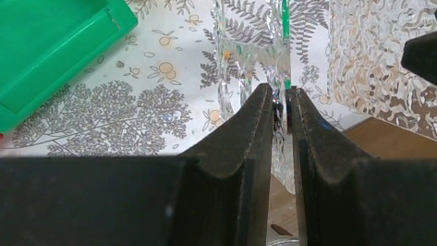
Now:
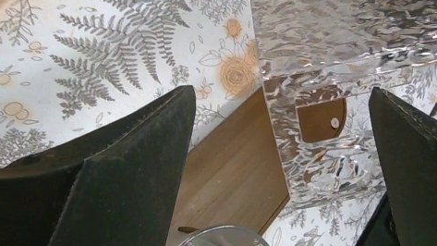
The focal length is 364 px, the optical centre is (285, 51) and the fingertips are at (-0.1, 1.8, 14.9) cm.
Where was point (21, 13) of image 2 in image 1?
out of view
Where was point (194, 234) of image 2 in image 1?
[283, 239]
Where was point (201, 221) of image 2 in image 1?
[295, 227]
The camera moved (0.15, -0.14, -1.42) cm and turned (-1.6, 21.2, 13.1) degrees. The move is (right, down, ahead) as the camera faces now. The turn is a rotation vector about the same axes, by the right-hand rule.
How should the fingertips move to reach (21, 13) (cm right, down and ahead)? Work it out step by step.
In image 1: out of view, so can't triangulate
Estimated depth ≈ 29.4 cm
Right of the camera ≈ -21.7 cm
Down from the camera ≈ -3.1 cm
Offset = (right, down, depth) − fingertips = (-21.7, -3.1, 29.4) − (-0.1, 1.8, 14.9) = (-21.6, -4.9, 14.5) cm
If I closed now, would that point be between the fingertips? no
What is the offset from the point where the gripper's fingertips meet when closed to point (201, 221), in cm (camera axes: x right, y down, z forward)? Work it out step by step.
In image 1: (295, 227)
Lens distortion: small
Corrected for the turn = (295, 227) rotated by (1.6, -21.2, -13.1) degrees = (198, 230)
Shift in y = 230 − 221 = 9 px, too small to triangulate
Estimated depth ≈ 30.1 cm
Right of the camera ≈ -7.0 cm
Down from the camera ≈ 14.2 cm
Offset = (right, down, depth) − fingertips = (-7.0, 14.2, 30.1) − (-0.1, 1.8, 14.9) = (-6.9, 12.4, 15.2) cm
If I closed now, would that point be between the fingertips? no
